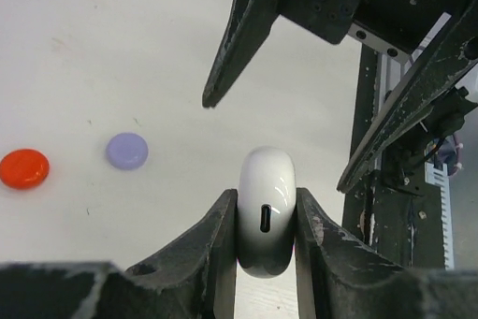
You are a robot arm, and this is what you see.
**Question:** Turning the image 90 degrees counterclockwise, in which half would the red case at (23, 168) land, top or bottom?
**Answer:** Bottom

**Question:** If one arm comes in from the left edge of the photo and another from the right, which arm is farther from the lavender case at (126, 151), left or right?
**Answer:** Right

